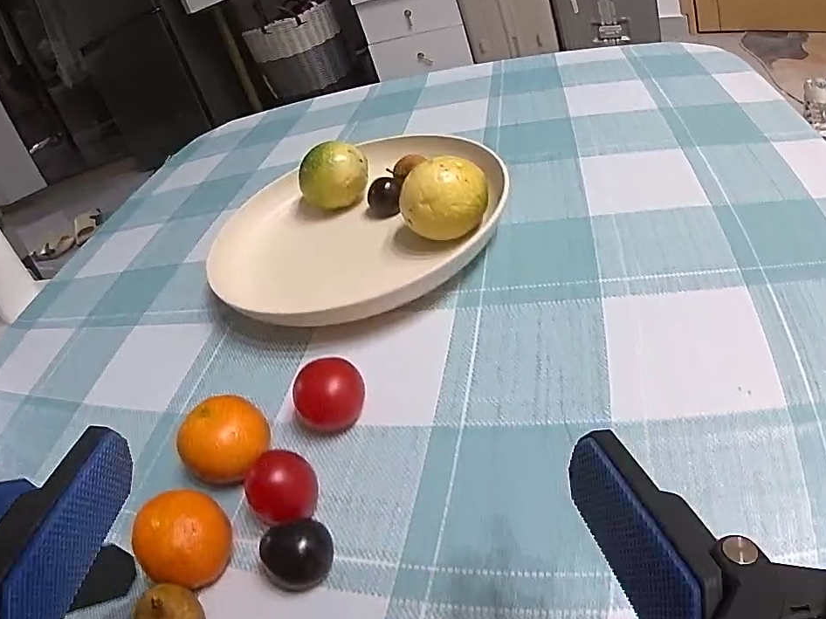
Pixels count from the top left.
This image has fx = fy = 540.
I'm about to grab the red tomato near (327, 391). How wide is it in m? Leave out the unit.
0.031
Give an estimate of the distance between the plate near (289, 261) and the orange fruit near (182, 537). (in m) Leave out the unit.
0.213
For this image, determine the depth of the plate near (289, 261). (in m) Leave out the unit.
0.361
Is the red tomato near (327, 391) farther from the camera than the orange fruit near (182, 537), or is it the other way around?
red tomato
